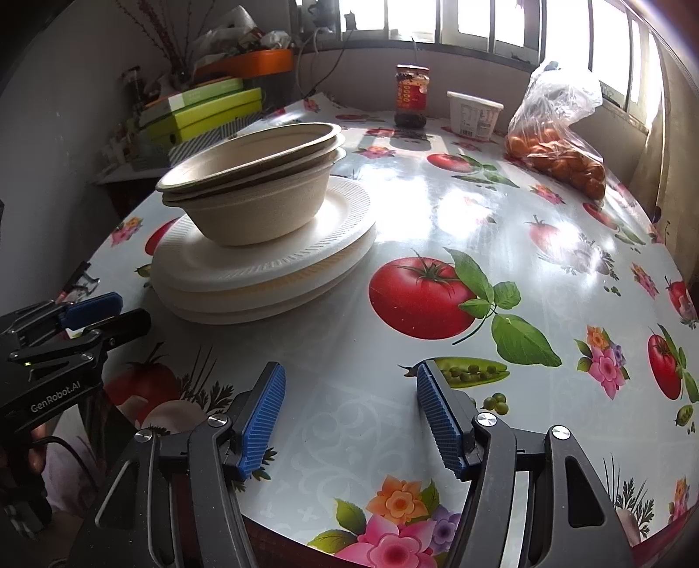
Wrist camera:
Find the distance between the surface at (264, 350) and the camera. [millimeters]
roughly 138 millimeters

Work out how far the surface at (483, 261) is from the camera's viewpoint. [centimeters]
roughly 17.9 centimeters

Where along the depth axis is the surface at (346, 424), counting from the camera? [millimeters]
roughly 111 millimeters

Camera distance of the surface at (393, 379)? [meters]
roughly 0.125 meters

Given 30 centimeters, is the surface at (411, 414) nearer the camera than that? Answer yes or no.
yes

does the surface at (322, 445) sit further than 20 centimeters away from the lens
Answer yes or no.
no

